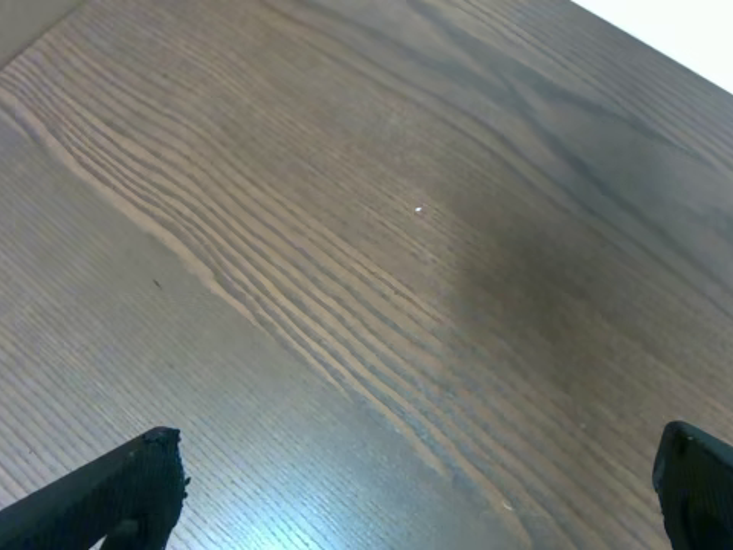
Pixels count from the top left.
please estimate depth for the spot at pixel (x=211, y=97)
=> Roughly 38.6 centimeters from the viewpoint.
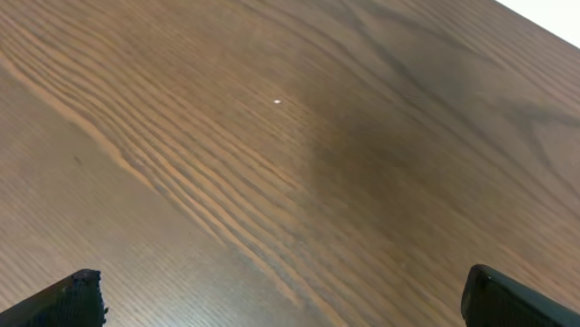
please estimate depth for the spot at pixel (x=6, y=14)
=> Roughly 36.0 centimeters from the viewpoint.
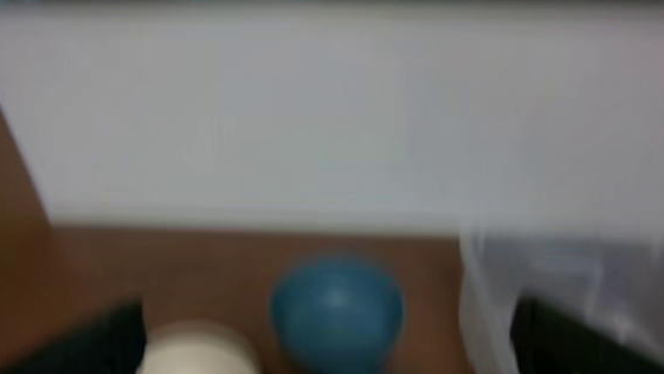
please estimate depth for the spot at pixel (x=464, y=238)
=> Roughly 46.1 centimeters from the viewpoint.
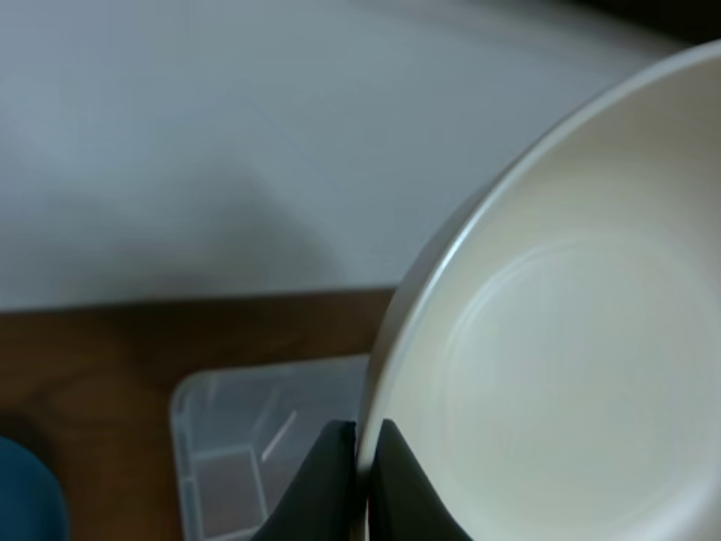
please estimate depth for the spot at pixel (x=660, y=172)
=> Roughly 14.0 centimeters from the viewpoint.
